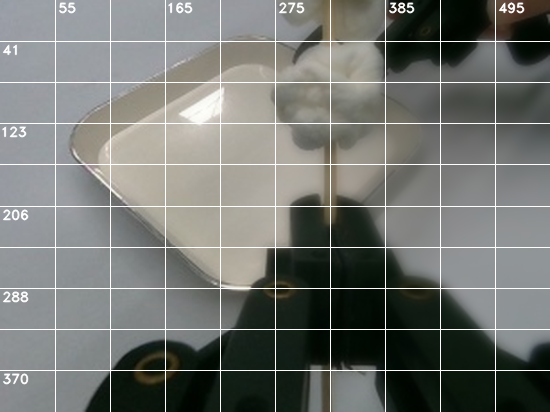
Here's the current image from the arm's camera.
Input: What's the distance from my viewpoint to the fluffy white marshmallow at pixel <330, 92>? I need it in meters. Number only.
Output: 0.085
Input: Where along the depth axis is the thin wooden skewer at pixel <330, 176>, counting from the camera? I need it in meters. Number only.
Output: 0.097
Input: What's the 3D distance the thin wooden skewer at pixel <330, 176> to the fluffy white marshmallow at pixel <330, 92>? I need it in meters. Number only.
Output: 0.021
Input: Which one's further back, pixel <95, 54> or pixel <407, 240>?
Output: pixel <95, 54>
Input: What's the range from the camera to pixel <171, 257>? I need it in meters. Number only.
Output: 0.181
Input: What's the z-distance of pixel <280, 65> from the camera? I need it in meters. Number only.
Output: 0.263
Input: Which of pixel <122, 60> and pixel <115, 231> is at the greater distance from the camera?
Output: pixel <122, 60>
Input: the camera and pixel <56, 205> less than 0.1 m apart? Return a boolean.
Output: false
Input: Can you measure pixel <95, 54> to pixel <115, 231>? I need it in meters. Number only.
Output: 0.162
